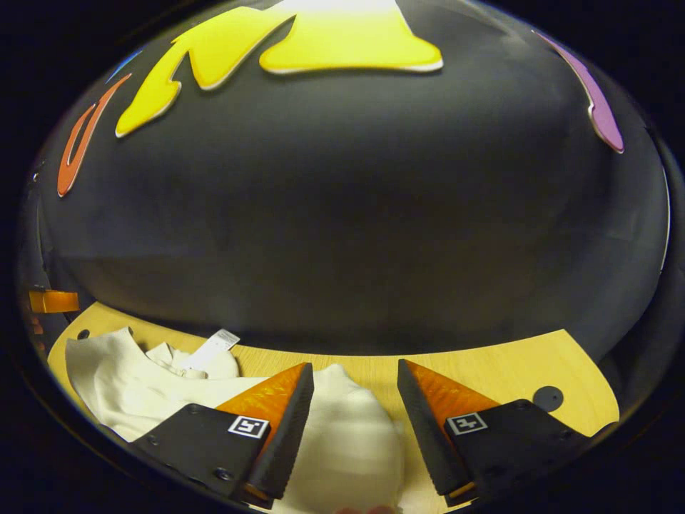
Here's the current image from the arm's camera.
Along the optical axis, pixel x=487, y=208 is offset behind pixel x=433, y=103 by 4.0 cm.
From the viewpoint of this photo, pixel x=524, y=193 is 15.6 cm away.
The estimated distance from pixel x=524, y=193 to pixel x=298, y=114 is 21.2 cm.
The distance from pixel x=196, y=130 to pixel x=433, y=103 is 20.4 cm.
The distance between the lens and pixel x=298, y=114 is 14.2 cm.
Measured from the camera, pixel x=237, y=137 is 15.1 cm away.
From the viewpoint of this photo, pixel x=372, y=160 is 15.7 cm away.
